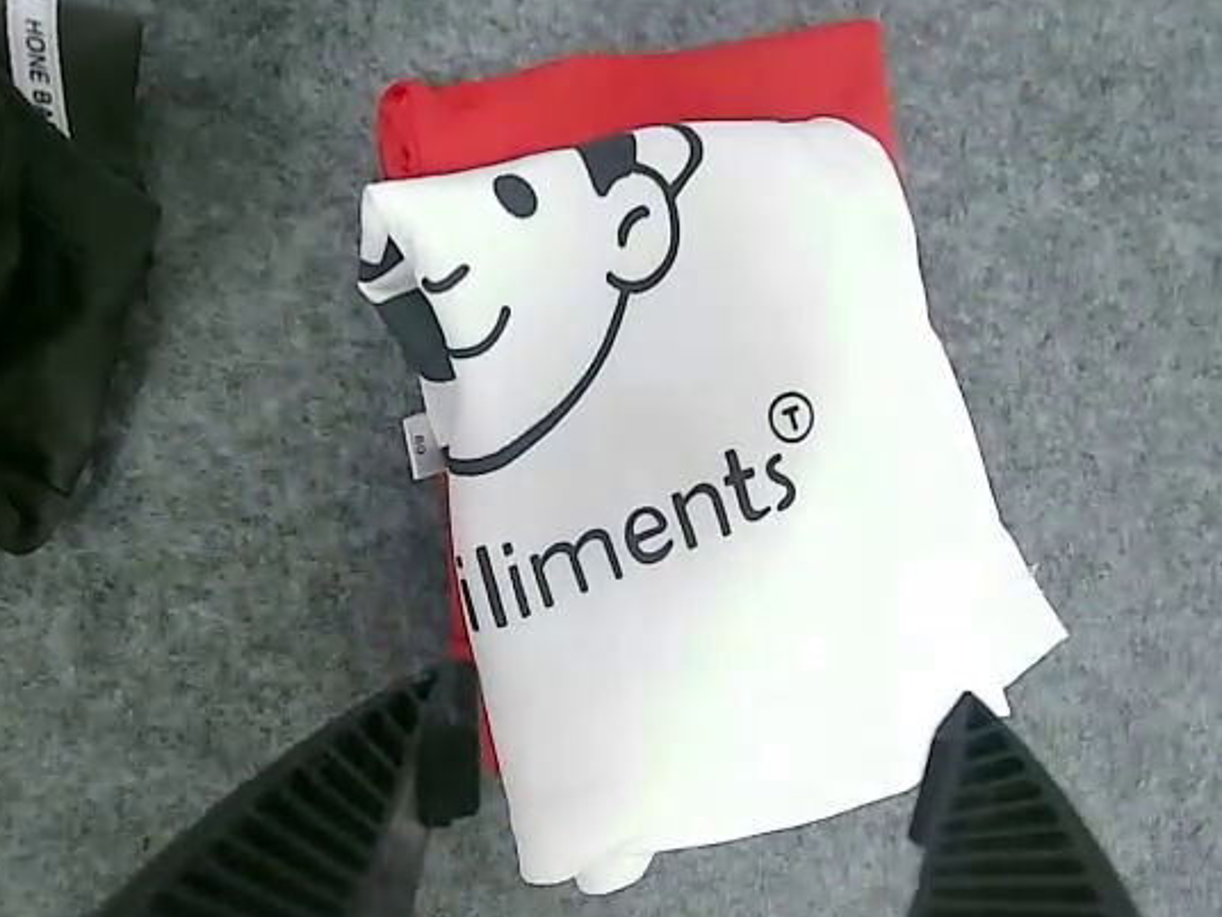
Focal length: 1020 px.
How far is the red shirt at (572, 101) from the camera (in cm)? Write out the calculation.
Physical span ≈ 14.0 cm
Edge pixels: (378, 108), (891, 91)
Span in pixels = √((891 - 378)² + (108 - 91)²) = 513 px
Depth = focal length · physical span / span in pixels = 1020 · 14.0 / 513 = 27.8 cm
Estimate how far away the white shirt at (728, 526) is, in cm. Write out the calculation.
Physical span ≈ 19.6 cm
Edge pixels: (594, 56), (812, 819)
Span in pixels = √((812 - 594)² + (819 - 56)²) = 794 px
Depth = focal length · physical span / span in pixels = 1020 · 19.6 / 794 = 25.2 cm
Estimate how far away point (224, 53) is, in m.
0.254
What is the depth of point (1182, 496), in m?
0.335
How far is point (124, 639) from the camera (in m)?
0.243
